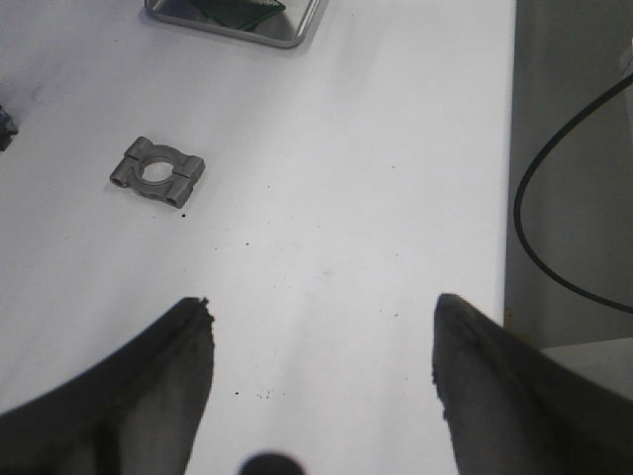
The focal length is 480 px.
- What is the distance between the camera and the surface at <397, 336>, in cm? No need to be exact.
- 29cm
- What is the distance between the camera and the surface at <245, 44>, in cm? No need to be exact.
- 42cm
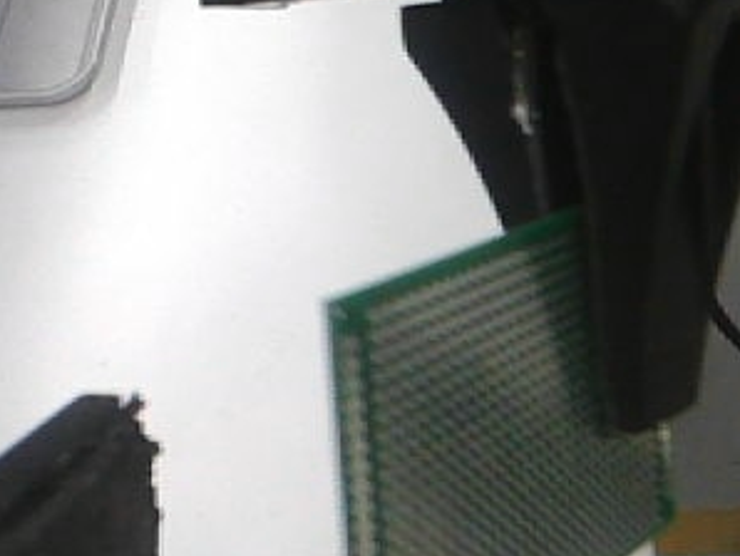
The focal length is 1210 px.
- What is the distance between the camera and the surface at <237, 376>, in cm? No need to be exact.
- 38cm
- What is the distance between the camera and the surface at <381, 455>, in cm? No need to be exact.
- 15cm
